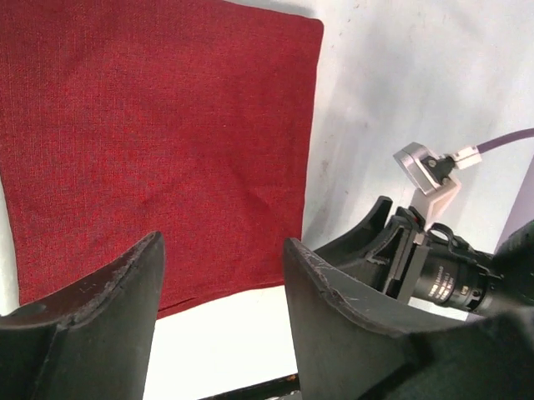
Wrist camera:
Does the end effector have to travel left to line up with the napkin at column 145, row 142? Answer yes or no. -> Yes
what's the forward distance to the napkin at column 145, row 142 from the fingertips along the approach axis
Give it in cm. Number only. -> 11.2
